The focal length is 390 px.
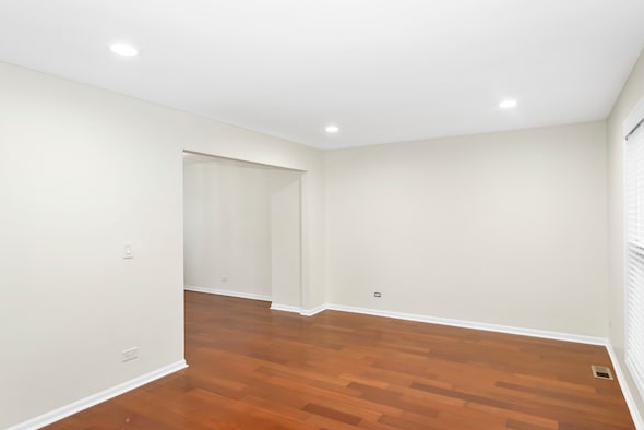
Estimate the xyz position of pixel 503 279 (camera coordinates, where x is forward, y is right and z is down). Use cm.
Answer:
(477, 223, 80)

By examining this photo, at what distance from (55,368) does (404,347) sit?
320 cm

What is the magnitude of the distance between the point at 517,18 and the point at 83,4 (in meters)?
2.13

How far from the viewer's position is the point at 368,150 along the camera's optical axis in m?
5.71

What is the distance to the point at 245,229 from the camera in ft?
22.9

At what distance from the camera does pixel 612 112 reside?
378 centimetres

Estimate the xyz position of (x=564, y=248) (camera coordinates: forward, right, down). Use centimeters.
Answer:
(444, 278, 38)

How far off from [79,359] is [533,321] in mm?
4665

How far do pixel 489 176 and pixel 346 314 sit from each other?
2.74 meters

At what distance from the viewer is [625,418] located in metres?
2.74

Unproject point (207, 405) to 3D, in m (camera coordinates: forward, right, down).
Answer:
(3.00, -0.88, 1.47)

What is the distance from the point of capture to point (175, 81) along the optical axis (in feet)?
9.59

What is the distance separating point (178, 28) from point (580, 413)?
3692mm

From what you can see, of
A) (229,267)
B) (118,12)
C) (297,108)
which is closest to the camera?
(118,12)

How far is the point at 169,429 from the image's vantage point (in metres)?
2.68

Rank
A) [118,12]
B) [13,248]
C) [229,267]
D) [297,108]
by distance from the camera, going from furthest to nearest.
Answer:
1. [229,267]
2. [297,108]
3. [13,248]
4. [118,12]

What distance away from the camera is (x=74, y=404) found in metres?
2.90

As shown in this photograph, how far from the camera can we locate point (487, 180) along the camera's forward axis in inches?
192

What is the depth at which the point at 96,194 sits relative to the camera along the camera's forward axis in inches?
121

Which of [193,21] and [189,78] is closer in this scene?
[193,21]

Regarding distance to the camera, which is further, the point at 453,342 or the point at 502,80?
the point at 453,342

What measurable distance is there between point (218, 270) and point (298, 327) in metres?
2.85

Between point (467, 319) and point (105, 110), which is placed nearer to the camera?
point (105, 110)
